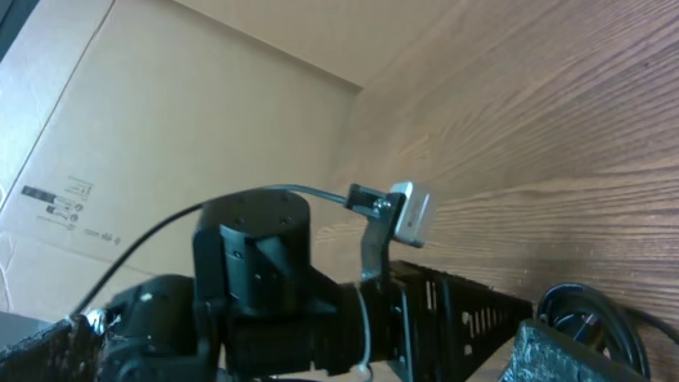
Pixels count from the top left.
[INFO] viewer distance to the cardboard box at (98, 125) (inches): 34.4
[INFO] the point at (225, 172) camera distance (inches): 38.2
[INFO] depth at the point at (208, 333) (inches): 9.8
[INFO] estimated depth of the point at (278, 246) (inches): 8.9
